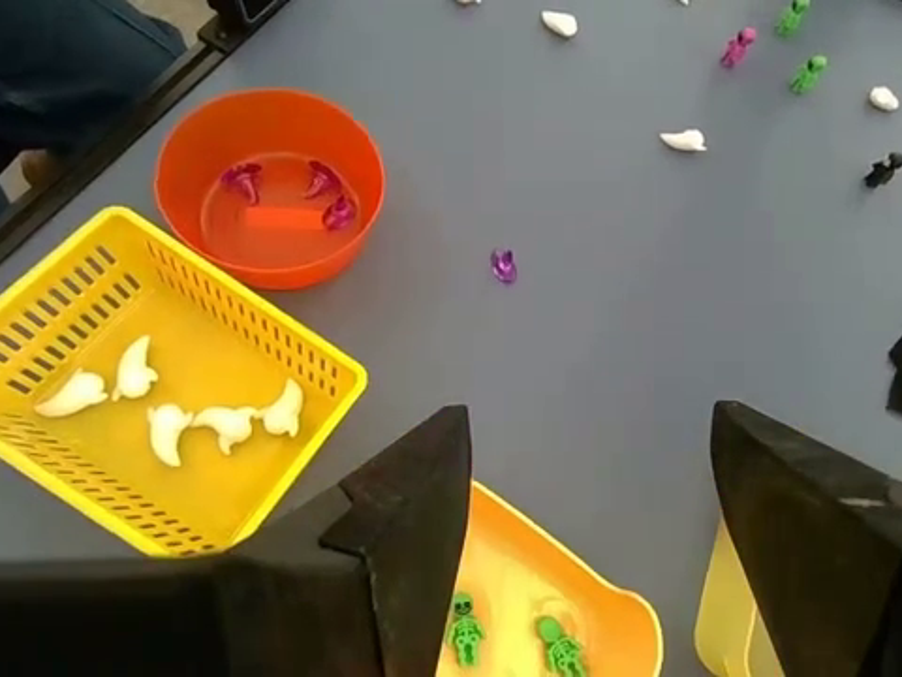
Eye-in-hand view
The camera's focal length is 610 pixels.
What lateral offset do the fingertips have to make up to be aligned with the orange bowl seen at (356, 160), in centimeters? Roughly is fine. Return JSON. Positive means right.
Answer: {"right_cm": -12}
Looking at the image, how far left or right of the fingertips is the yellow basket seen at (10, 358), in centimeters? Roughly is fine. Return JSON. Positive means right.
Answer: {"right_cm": -25}
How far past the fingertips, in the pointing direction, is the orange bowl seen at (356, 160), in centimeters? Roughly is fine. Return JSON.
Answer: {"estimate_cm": 28}
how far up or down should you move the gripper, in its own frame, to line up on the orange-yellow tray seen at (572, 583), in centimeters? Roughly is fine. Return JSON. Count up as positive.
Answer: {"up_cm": -18}
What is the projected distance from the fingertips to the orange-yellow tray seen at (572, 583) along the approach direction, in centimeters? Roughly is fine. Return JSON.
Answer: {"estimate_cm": 16}
